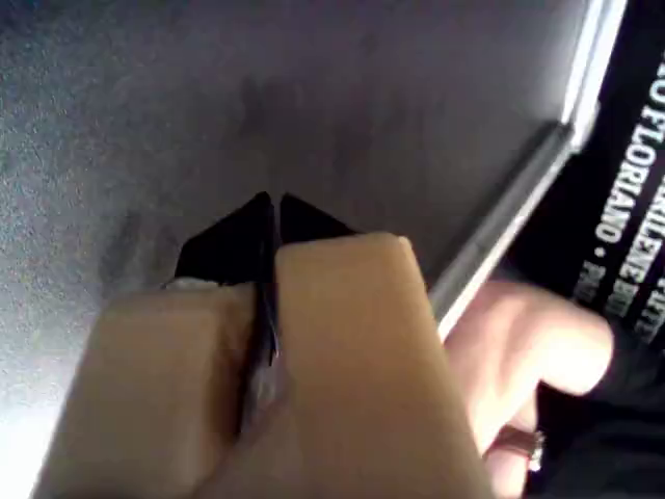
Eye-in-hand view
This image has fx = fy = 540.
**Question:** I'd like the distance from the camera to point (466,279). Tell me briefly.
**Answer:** I'd estimate 18.4 in.

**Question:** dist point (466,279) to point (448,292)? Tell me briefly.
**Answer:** Close to 0.8 in.

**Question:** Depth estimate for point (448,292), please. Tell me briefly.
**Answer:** Around 18.3 in.

